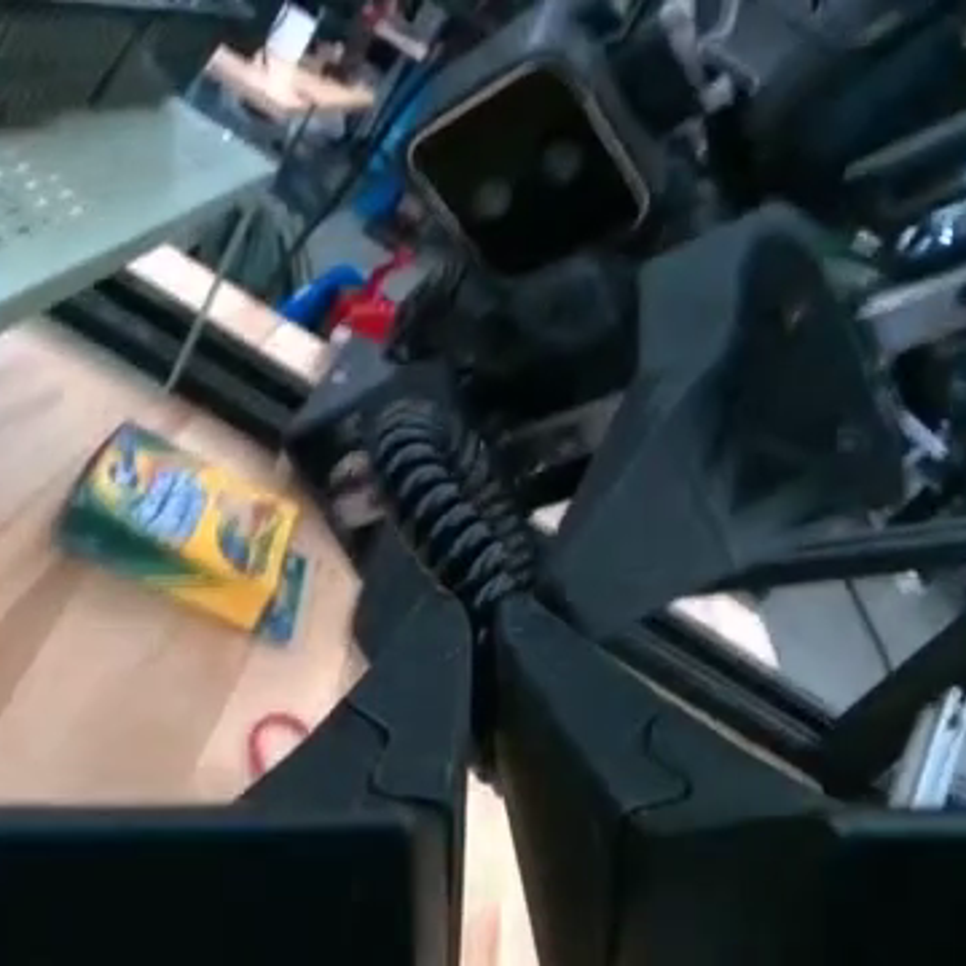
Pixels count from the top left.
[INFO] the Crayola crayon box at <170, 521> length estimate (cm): 12.1
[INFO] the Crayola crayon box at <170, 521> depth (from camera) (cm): 39.3
